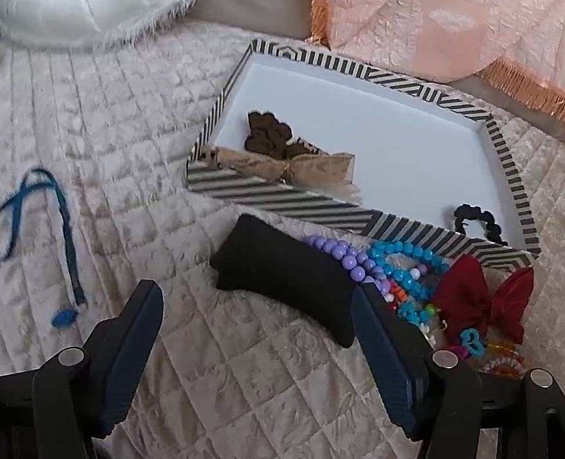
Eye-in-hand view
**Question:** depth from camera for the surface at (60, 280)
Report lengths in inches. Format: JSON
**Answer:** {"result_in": 8.4}

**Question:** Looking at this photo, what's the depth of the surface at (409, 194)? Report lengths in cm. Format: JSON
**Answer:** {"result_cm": 32.7}

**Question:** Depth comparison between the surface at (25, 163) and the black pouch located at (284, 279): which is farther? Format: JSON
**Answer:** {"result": "surface at (25, 163)"}

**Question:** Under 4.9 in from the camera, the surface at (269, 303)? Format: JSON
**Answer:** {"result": false}

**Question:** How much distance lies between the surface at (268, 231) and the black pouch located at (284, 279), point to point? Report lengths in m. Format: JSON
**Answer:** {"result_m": 0.035}

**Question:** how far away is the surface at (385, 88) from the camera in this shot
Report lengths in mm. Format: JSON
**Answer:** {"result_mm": 409}

